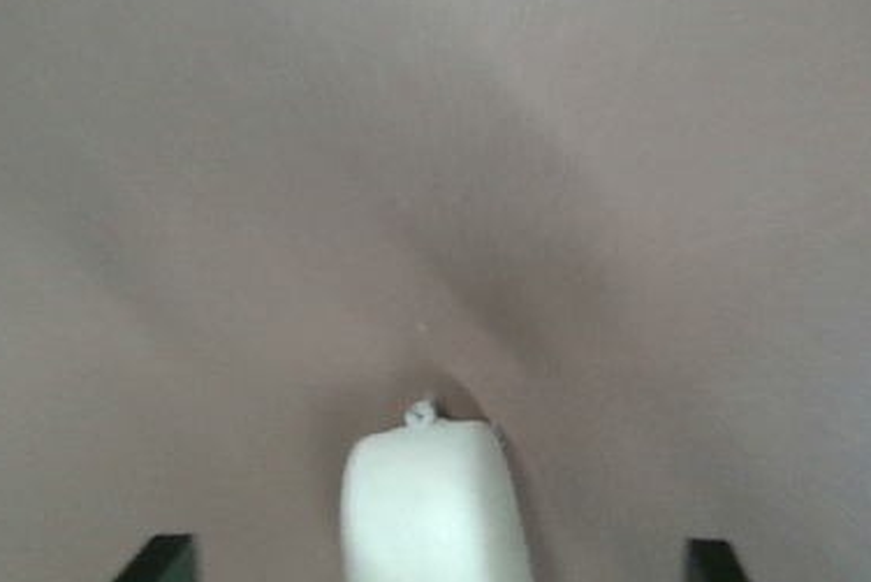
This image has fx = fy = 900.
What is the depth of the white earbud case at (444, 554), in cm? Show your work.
Actual span: about 4.3 cm
Edge pixels: (345, 572), (525, 541)
Span in pixels = sqrt((525 - 345)^2 + (572 - 541)^2) = 183 px
Distance from the camera = focal length * actual span / span in pixels = 900 * 4.3 / 183 = 21.1 cm
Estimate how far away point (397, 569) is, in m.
0.197
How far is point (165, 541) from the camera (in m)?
0.147
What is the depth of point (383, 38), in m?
0.216
